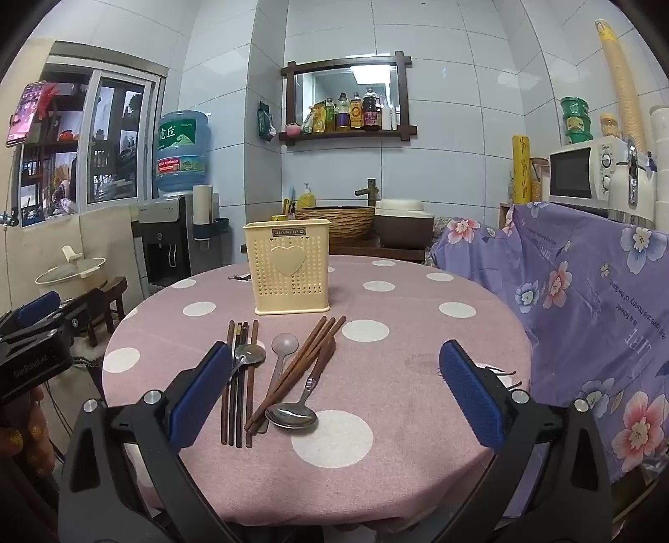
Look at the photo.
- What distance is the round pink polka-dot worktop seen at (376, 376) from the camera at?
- Looking through the camera, the round pink polka-dot worktop seen at (376, 376) is about 0.276 meters away.
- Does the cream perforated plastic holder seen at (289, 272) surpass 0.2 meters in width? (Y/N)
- N
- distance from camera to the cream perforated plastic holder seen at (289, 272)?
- The camera sees the cream perforated plastic holder seen at (289, 272) at a depth of 0.421 meters.
